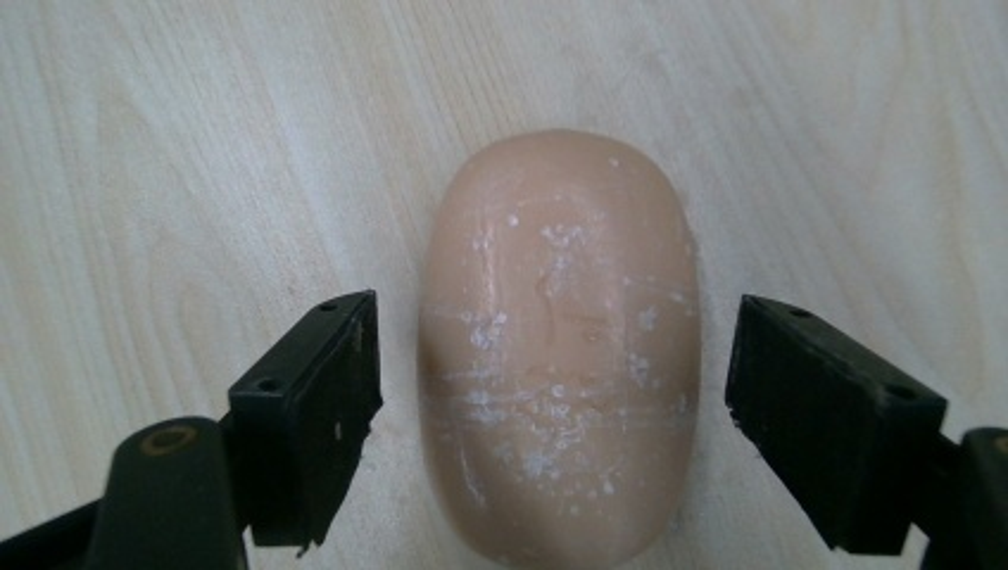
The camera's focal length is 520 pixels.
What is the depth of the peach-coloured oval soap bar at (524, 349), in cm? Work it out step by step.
Physical span ≈ 5.5 cm
Endpoints: (419, 349), (697, 349)
Apparent span = 697 - 419 = 278 px
Depth = focal length × physical span / apparent span = 520 × 5.5 / 278 = 10.3 cm
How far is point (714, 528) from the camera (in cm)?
12.2
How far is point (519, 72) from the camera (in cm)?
12.5
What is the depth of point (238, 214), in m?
0.124
